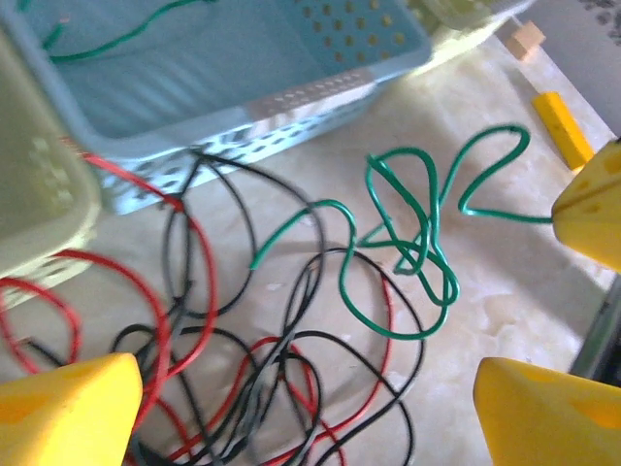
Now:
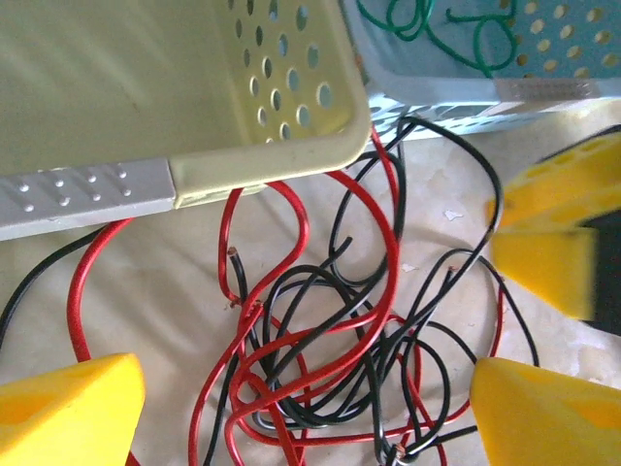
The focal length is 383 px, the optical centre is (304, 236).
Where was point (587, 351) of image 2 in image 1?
[492, 301]
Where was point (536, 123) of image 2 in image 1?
[380, 105]
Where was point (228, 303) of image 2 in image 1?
hidden
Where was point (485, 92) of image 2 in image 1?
[236, 118]
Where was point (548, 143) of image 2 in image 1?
[400, 119]
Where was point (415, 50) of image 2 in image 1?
[231, 80]
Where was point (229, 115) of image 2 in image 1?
[37, 206]
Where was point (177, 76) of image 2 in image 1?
out of view
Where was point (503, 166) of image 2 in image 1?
[355, 156]
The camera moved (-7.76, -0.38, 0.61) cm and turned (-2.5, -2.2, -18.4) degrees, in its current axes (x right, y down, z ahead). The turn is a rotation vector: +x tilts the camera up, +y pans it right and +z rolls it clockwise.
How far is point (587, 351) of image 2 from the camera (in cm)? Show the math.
Match in image 1: (492, 301)
Lens distortion: small
Without the rotation = (492, 301) rotated by (2.5, 2.2, 18.4) degrees = (480, 344)
Parallax in x = 480 - 587 = -107 px
Pixels from centre = 480 - 304 = 176 px
Depth = (focal length · move right - pixels from centre · move ahead) / parallax = (383 · (-7.76) - 176 · 0.61) / (-107) = (-2972.08 - 107.36) / (-107) = -3079.44 / (-107) = 28.8 cm
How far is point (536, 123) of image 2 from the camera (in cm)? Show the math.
Match in image 1: (380, 105)
Lens distortion: small
Without the rotation = (380, 105) rotated by (2.5, 2.2, 18.4) degrees = (438, 119)
Parallax in x = 438 - 536 = -98 px
Pixels from centre = 438 - 304 = 134 px
Depth = (focal length · move right - pixels from centre · move ahead) / parallax = (383 · (-7.76) - 134 · 0.61) / (-98) = (-2972.08 - 81.74) / (-98) = -3053.82 / (-98) = 31.2 cm
